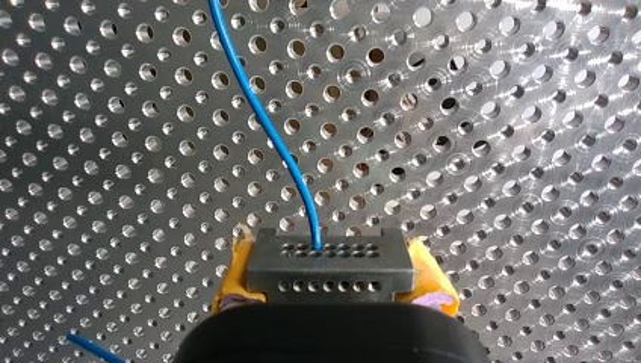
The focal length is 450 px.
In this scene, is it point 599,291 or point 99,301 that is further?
point 99,301

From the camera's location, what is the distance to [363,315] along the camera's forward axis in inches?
3.21

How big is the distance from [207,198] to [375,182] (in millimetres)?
102

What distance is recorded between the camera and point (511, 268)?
0.864 feet

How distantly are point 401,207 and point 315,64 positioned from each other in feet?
0.302

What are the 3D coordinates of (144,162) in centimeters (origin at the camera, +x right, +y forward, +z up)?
(-10.5, 26.8, 1.9)

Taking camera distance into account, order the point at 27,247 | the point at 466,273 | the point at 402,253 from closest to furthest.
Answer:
1. the point at 402,253
2. the point at 466,273
3. the point at 27,247

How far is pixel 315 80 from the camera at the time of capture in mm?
236

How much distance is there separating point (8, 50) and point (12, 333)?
0.698ft

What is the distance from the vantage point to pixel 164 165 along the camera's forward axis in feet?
0.877

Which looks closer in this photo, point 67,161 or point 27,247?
point 67,161

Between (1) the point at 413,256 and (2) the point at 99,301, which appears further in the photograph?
(2) the point at 99,301

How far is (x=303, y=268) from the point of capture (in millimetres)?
111

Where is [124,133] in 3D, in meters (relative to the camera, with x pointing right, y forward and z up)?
(-0.114, 0.262, 0.035)

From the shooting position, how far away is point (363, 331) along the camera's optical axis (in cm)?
7.8

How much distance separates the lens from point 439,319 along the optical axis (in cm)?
8.2

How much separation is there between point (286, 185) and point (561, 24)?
158 mm

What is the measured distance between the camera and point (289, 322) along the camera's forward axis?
0.262 ft

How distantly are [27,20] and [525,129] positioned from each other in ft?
0.878

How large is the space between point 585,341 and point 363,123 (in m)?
0.189

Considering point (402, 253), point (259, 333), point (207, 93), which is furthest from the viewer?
point (207, 93)

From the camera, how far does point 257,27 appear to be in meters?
0.229

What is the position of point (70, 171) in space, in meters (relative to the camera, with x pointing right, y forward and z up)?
(-0.153, 0.277, 0.014)
